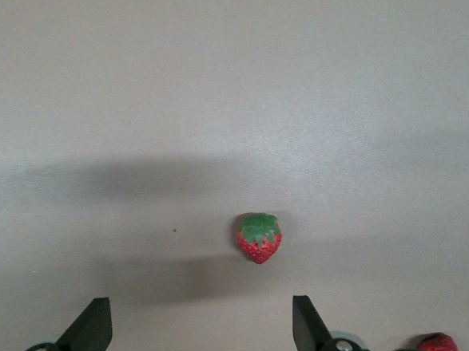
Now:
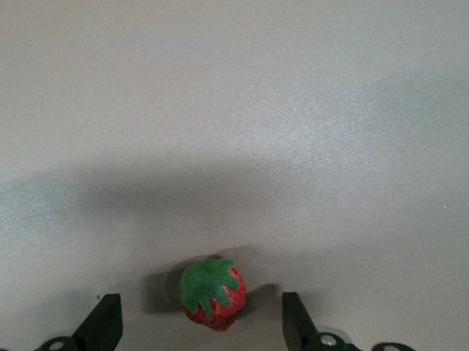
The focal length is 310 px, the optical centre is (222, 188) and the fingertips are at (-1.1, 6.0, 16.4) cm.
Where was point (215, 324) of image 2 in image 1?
[260, 255]
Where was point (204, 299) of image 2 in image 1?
[259, 236]
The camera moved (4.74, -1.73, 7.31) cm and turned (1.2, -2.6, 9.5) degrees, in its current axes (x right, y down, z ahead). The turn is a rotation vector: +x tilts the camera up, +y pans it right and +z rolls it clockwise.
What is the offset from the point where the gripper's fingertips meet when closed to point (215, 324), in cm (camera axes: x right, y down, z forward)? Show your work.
Same point in image 1: (260, 255)
Lens distortion: small
Corrected for the turn = (260, 255) rotated by (-1.2, 2.6, -9.5) degrees = (286, 254)
Shift in x = 286 − 215 = 71 px
Pixels from centre = 286 − 222 = 64 px
Depth = (focal length × move right − pixels from centre × move ahead) ÷ shift = (310 × 4.74 − 64 × 7.31) ÷ 71 = (1469.4 − 467.84) ÷ 71 = 1001.56 ÷ 71 = 14.1 cm
Right of the camera = (x − centre x) × depth ÷ focal length = (215 − 222) × 14.1 ÷ 310 = -0.3 cm
Down from the camera = (y − centre y) × depth ÷ focal length = (324 − 188) × 14.1 ÷ 310 = 6.2 cm
Offset = (right, down, depth) − fingertips = (-0.3, 6.2, 14.1) − (-1.1, 6.0, 16.4) = (0.8, 0.2, -2.3) cm
If I closed now, would that point be between the fingertips? yes
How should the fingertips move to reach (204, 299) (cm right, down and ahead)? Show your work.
Same point in image 1: (259, 236)
Lens distortion: small
Corrected for the turn = (259, 236) rotated by (-1.2, 2.6, -9.5) degrees = (281, 235)
Shift in x = 281 − 204 = 77 px
Pixels from centre = 281 − 222 = 59 px
Depth = (focal length × move right − pixels from centre × move ahead) ÷ shift = (310 × 4.74 − 59 × 7.31) ÷ 77 = (1469.4 − 431.29) ÷ 77 = 1038.11 ÷ 77 = 13.5 cm
Right of the camera = (x − centre x) × depth ÷ focal length = (204 − 222) × 13.5 ÷ 310 = -0.8 cm
Down from the camera = (y − centre y) × depth ÷ focal length = (299 − 188) × 13.5 ÷ 310 = 4.8 cm
Offset = (right, down, depth) − fingertips = (-0.8, 4.8, 13.5) − (-1.1, 6.0, 16.4) = (0.3, -1.2, -2.9) cm
If I closed now, would that point be between the fingertips? maybe
